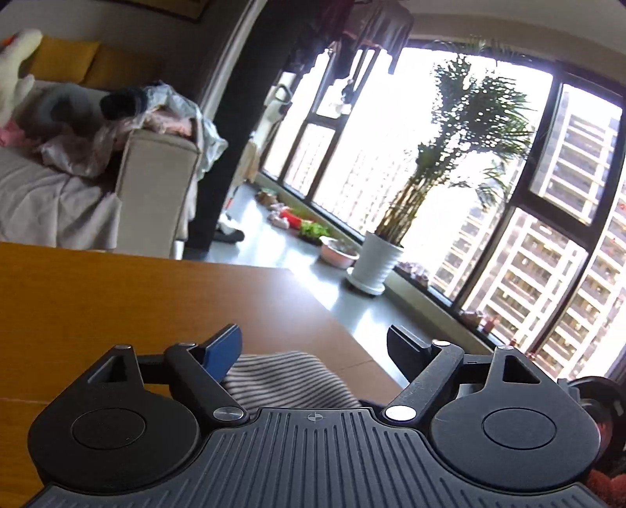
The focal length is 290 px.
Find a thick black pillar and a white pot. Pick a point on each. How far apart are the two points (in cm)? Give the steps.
Thick black pillar: pixel (277, 29), depth ≈ 113.6 cm
White pot: pixel (379, 258), depth ≈ 199.3 cm
Gap across the image ≈ 132.2 cm
Depth gap = 199.3 − 113.6 = 85.7 cm
Distance = √(gap across the image² + depth gap²) = √(132.2² + 85.7²) = 157.5 cm
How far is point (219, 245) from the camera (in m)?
1.819
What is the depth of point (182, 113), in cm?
78.2
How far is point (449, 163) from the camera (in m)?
1.788
